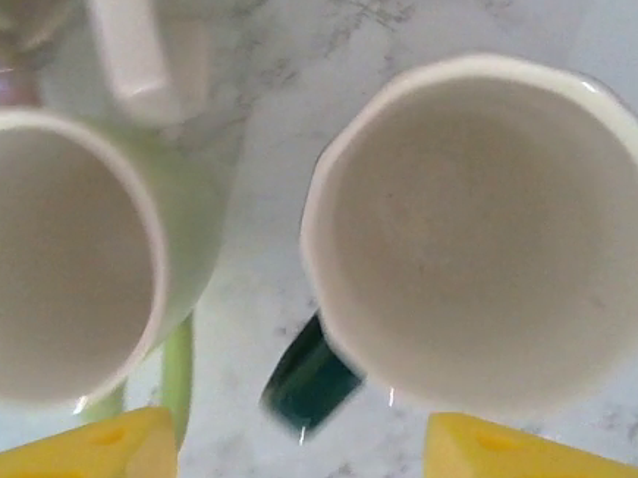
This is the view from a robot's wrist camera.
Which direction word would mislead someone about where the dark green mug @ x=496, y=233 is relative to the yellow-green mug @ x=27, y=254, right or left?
left
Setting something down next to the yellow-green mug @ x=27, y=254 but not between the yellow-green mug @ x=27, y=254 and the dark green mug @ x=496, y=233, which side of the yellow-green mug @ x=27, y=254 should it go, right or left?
left
